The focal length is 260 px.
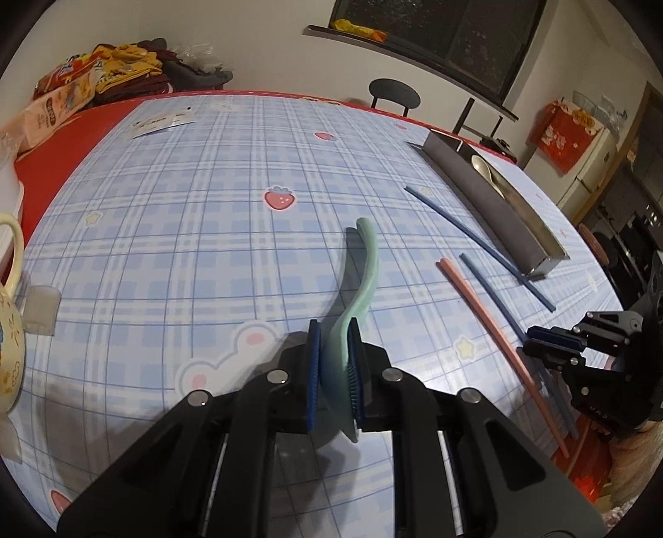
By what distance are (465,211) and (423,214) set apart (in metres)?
0.082

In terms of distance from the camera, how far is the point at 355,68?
37.55 inches

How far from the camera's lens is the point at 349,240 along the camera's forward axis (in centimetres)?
18.6

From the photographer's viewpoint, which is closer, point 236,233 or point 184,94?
point 236,233

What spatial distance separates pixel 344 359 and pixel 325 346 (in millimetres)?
14

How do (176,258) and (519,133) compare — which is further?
(519,133)

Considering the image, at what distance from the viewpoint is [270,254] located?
0.523 feet

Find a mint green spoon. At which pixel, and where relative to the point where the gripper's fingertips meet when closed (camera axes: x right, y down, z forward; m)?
[371,267], offset (0.023, -0.033, 0.019)

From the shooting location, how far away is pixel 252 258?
15.4 centimetres

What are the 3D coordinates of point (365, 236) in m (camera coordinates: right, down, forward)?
(0.023, -0.020, 0.170)

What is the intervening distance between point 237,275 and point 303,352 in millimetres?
71

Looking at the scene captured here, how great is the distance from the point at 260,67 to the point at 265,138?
0.965 meters

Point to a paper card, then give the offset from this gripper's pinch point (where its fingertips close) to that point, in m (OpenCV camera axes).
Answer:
(162, 122), offset (-0.216, -0.217, 0.104)

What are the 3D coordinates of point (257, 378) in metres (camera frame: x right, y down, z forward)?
(-0.025, 0.038, 0.077)

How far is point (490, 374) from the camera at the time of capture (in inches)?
5.54

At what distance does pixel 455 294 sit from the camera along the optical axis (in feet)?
0.592

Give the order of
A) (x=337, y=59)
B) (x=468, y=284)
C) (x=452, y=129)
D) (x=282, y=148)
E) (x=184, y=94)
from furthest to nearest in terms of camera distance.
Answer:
(x=452, y=129) > (x=337, y=59) > (x=184, y=94) > (x=282, y=148) > (x=468, y=284)

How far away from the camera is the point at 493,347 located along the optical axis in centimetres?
15.6

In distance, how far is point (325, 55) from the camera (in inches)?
34.42
